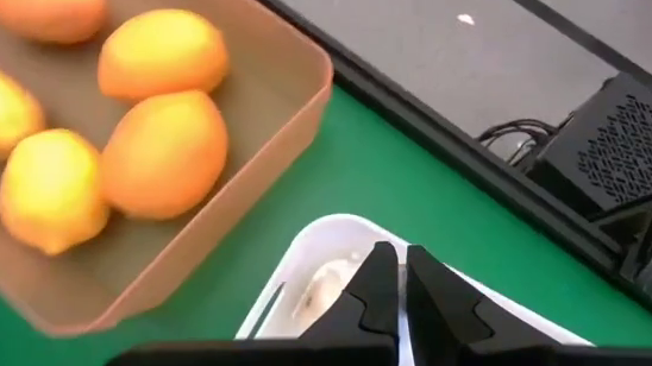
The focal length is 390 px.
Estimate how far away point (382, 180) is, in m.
0.264
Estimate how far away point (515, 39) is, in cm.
139.4
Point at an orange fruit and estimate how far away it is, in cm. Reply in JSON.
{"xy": [163, 155], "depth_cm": 19.8}
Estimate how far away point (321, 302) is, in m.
0.207
